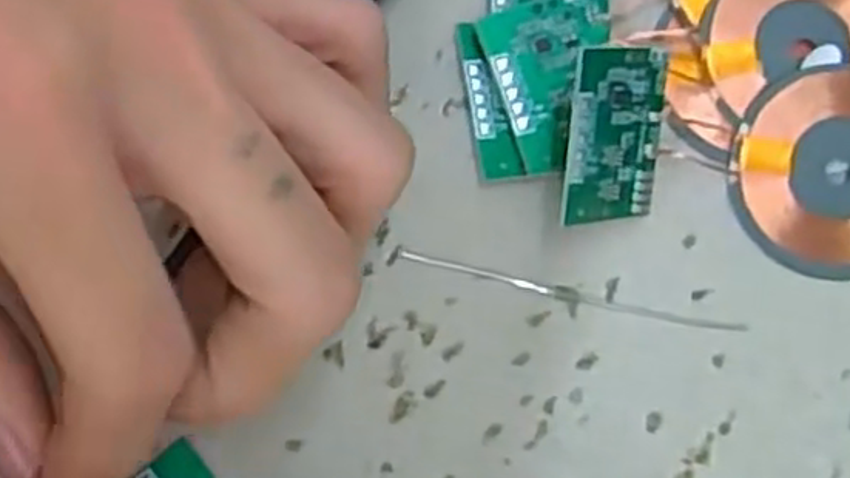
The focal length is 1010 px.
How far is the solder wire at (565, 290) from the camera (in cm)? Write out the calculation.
Edges: (391, 254), (737, 331)
Physical size ≈ 7.0 cm
Size in the image = sqrt((737 - 391)^2 + (331 - 254)^2) = 354 px
Depth = focal length * physical size / size in the image = 1010 * 7.0 / 354 = 20.0 cm
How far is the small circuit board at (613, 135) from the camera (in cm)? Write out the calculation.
Edges: (624, 45), (605, 220)
Physical size ≈ 3.4 cm
Size in the image = sqrt((624 - 605)^2 + (220 - 45)^2) = 176 px
Depth = focal length * physical size / size in the image = 1010 * 3.4 / 176 = 19.5 cm
